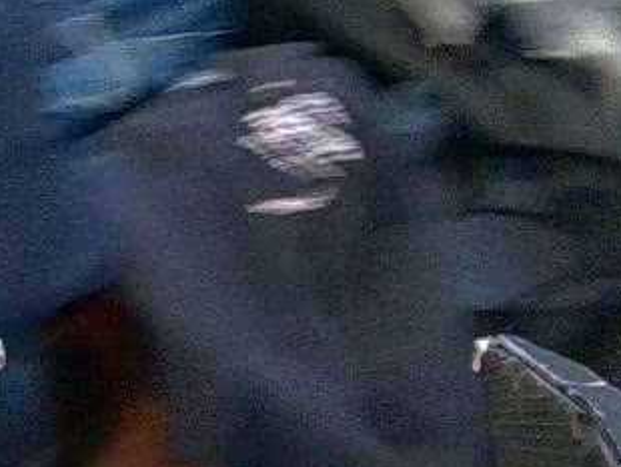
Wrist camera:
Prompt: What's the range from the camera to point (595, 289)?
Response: 321 millimetres.

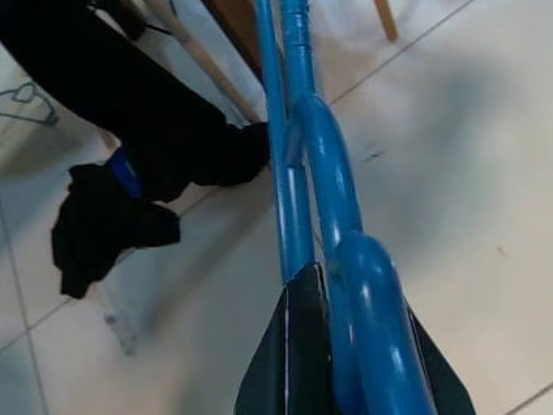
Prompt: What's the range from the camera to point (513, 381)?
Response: 697 millimetres.

